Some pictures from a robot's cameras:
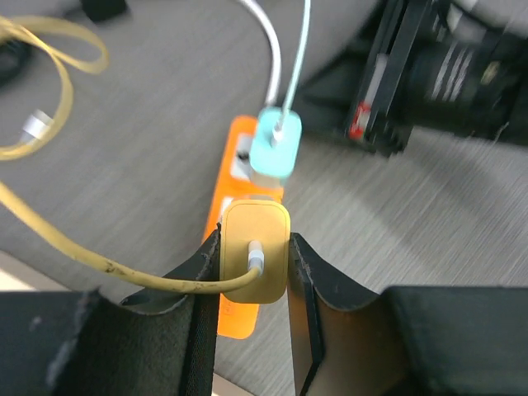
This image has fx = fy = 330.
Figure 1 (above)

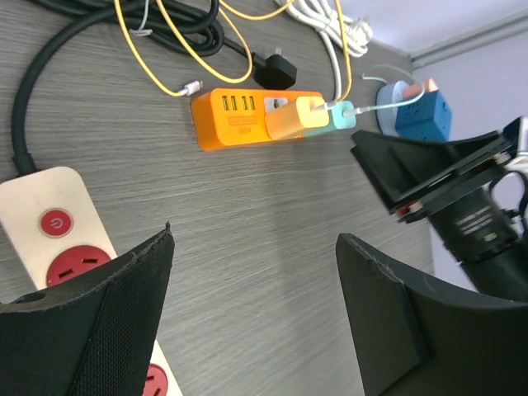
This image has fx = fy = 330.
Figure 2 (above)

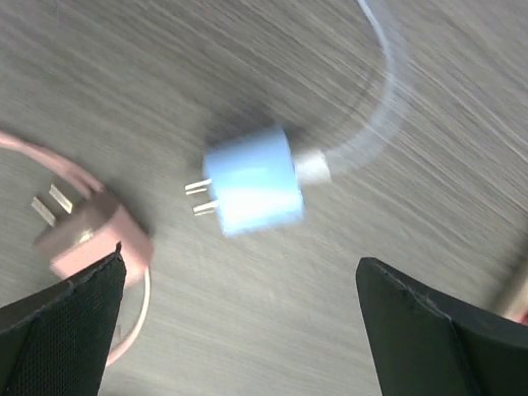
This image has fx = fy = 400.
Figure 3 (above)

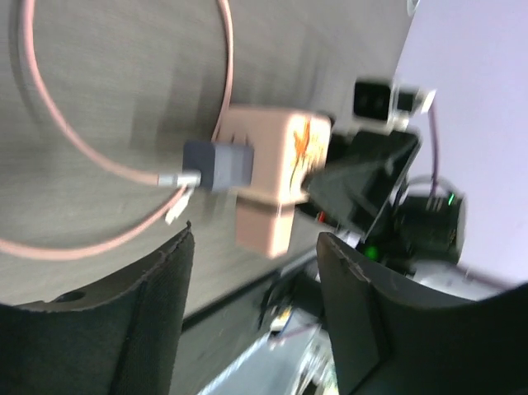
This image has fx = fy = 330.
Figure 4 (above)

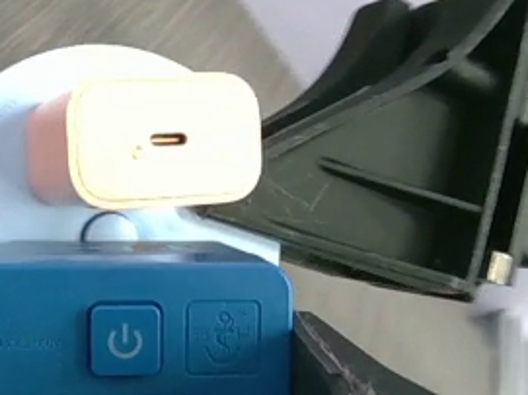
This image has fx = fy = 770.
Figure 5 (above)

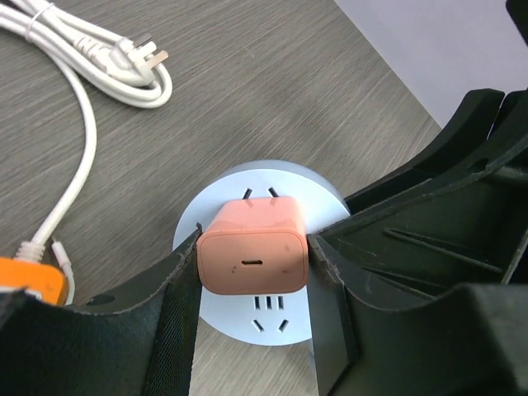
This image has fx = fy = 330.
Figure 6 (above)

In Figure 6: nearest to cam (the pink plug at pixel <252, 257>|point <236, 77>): The pink plug at pixel <252, 257>.
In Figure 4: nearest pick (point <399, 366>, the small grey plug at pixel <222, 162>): Point <399, 366>.
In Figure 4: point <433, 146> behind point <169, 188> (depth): 44.2 cm.
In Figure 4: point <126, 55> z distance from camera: 16.4 cm.
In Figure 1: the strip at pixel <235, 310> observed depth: 22.0 cm.
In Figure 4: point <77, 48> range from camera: 14.4 cm.
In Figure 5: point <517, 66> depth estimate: 22.9 cm.
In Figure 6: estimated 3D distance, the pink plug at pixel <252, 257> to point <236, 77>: 23.7 cm.
